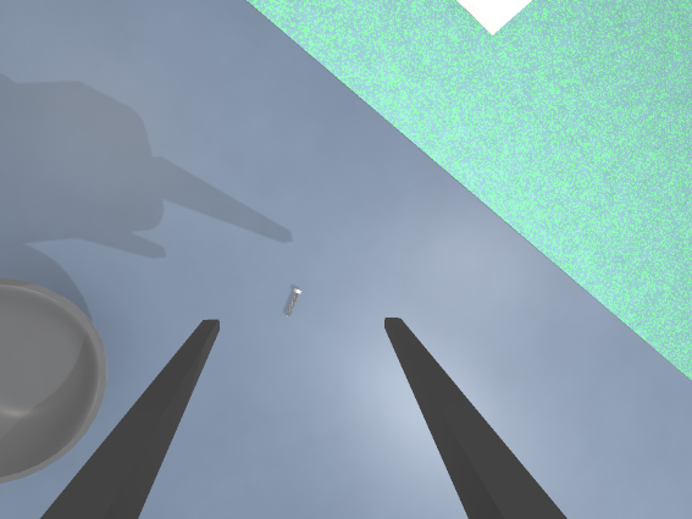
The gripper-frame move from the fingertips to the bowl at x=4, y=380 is 6.4 inches left, 1.6 inches down and 0.6 inches forward.
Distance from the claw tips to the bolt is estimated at 2.1 inches.
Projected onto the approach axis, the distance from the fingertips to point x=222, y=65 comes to 3.5 inches.
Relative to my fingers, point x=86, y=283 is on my left.
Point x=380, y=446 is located 5.2 inches from the end effector's fingertips.
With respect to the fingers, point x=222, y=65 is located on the left.
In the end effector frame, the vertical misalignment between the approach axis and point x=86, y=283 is 0.2 inches up.
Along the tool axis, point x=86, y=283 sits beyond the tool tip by 1.5 inches.
